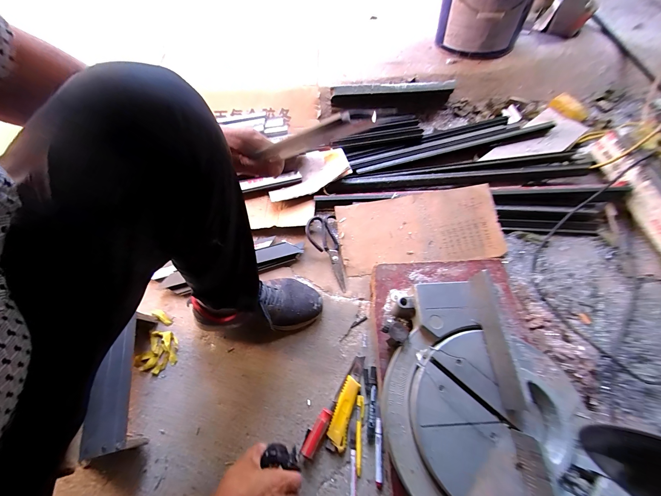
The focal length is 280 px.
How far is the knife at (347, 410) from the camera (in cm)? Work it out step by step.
Edges: (357, 356), (333, 451)
Actual size across the line of sight ≈ 19.9 cm
Apparent size = √((357 - 333)² + (451 - 356)²) = 98 px
Depth = focal length × actual size / apparent size = 280 × 19.9 / 98 = 56.9 cm
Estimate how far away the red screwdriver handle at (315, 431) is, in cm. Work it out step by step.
Edges: (329, 409), (304, 457)
Actual size across the line of sight ≈ 10.6 cm
Apparent size = √((329 - 304)² + (457 - 409)²) = 54 px
Depth = focal length × actual size / apparent size = 280 × 10.6 / 54 = 55.0 cm
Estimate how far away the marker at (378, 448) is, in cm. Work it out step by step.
Edges: (379, 416), (379, 490)
Actual size across the line of sight ≈ 14.0 cm
Apparent size = 490 - 416 = 74 px
Depth = focal length × actual size / apparent size = 280 × 14.0 / 74 = 53.0 cm
